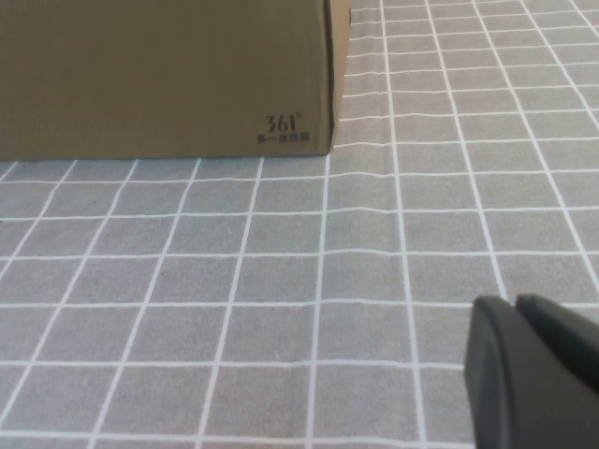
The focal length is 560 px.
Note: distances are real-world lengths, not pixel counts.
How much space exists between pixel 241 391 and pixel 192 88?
0.684ft

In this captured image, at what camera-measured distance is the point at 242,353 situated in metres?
0.280

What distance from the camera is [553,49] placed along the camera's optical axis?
0.506 meters

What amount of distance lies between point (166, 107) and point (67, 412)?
211 millimetres

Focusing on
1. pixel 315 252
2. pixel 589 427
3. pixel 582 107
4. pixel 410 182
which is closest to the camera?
pixel 589 427

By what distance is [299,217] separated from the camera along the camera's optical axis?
1.169 ft

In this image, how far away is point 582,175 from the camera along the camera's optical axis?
1.199 feet

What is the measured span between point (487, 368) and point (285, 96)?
29.7cm

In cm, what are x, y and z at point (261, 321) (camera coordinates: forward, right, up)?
(29.4, -1.6, -4.7)

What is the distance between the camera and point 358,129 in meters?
0.430

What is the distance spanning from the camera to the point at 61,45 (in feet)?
1.186

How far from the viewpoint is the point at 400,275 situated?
0.310 m

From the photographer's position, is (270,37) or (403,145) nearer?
(270,37)

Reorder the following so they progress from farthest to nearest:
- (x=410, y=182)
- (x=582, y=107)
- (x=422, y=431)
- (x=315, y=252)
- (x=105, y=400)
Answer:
(x=582, y=107) → (x=410, y=182) → (x=315, y=252) → (x=105, y=400) → (x=422, y=431)

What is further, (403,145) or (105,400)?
(403,145)

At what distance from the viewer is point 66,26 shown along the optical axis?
352mm

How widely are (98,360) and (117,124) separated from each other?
184 mm

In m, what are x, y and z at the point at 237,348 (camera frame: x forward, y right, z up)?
(0.282, -0.027, -0.059)

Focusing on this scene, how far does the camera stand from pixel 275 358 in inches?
10.84

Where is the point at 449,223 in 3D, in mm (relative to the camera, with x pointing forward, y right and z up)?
(341, 96, 5)

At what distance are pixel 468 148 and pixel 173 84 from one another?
20.8 cm

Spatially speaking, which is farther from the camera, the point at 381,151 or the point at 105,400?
the point at 381,151

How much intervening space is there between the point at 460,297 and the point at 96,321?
19.3 cm
